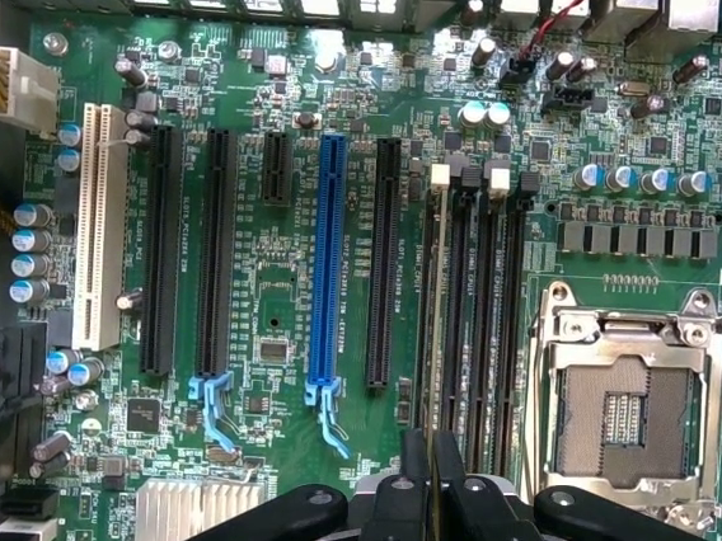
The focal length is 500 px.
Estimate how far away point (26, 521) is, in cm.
18.4
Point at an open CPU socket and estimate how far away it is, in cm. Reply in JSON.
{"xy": [627, 409], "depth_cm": 19.2}
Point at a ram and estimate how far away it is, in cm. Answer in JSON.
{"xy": [431, 329], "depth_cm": 19.1}
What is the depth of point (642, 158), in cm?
19.3
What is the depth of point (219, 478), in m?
0.189
